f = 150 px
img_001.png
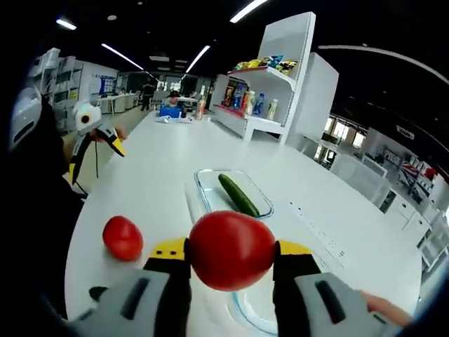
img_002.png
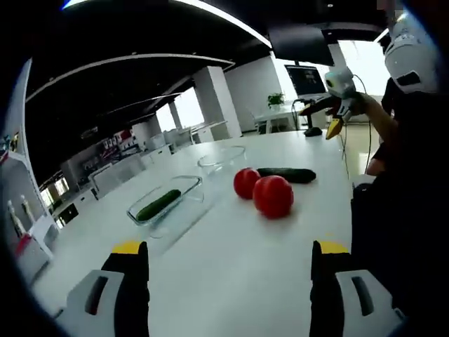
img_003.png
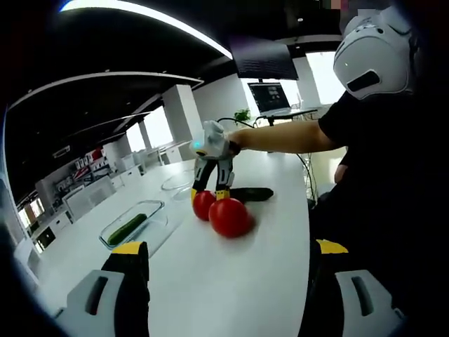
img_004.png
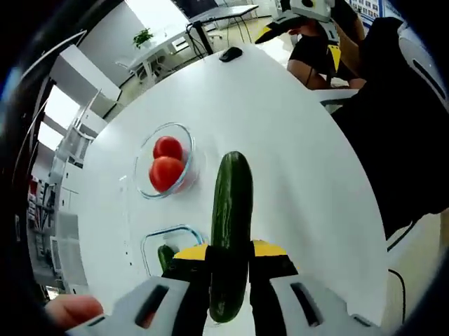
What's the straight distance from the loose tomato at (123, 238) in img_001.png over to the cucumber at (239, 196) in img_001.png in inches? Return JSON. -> {"value_in": 10.6}
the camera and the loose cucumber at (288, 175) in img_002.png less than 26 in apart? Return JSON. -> {"value": true}
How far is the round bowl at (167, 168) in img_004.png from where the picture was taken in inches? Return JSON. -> {"value_in": 9.7}
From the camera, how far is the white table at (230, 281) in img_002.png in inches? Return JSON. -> {"value_in": 6.1}
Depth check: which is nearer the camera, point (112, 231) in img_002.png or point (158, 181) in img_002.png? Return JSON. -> {"value": "point (112, 231) in img_002.png"}
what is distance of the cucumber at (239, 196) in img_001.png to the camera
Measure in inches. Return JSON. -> {"value_in": 13.9}
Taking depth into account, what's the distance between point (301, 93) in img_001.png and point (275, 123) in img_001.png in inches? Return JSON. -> {"value_in": 79.1}
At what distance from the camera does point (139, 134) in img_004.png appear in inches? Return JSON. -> {"value_in": 17.2}
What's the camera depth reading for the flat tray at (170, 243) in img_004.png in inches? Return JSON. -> {"value_in": 10.6}
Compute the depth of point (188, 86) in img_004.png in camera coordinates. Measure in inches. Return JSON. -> {"value_in": 17.4}
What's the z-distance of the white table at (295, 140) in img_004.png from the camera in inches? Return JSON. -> {"value_in": 10.5}
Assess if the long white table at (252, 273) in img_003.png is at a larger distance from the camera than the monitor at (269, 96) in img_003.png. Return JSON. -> {"value": false}
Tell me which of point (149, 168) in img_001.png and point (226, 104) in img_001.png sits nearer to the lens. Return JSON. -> {"value": "point (149, 168) in img_001.png"}
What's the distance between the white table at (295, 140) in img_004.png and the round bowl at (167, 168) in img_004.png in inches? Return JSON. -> {"value_in": 9.7}
